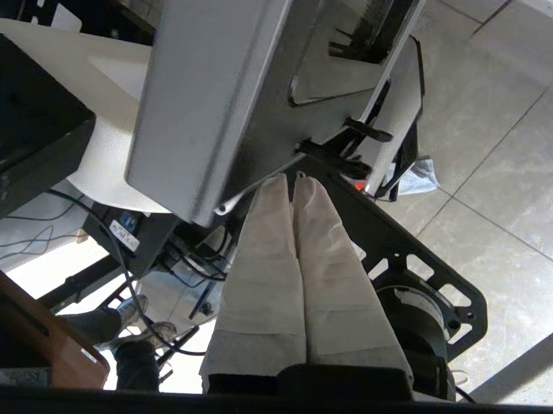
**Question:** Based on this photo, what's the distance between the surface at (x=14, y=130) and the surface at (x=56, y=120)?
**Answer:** roughly 35 millimetres

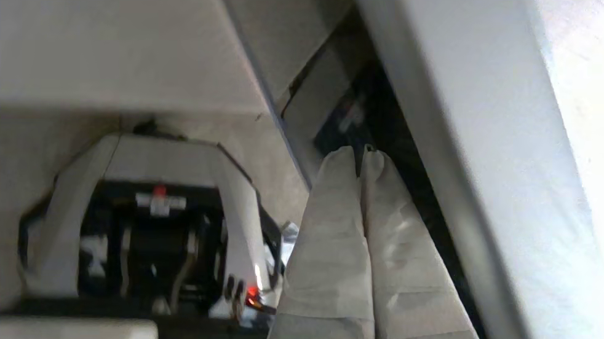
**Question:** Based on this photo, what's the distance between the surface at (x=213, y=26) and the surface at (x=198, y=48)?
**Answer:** roughly 23 millimetres

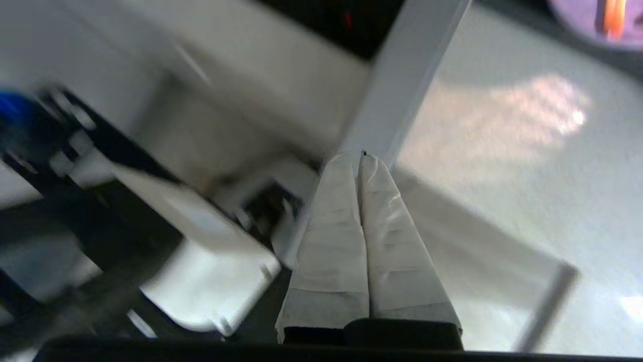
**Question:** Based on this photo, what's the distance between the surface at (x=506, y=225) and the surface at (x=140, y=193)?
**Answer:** roughly 438 millimetres

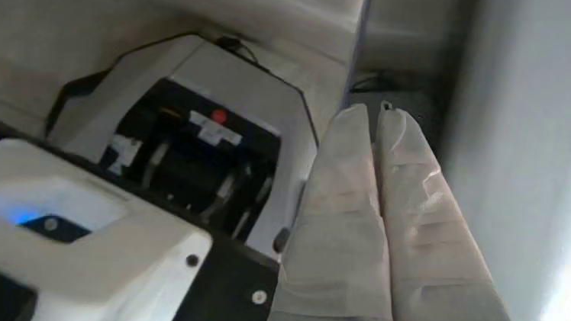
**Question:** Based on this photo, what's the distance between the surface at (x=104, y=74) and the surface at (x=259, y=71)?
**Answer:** roughly 321 millimetres

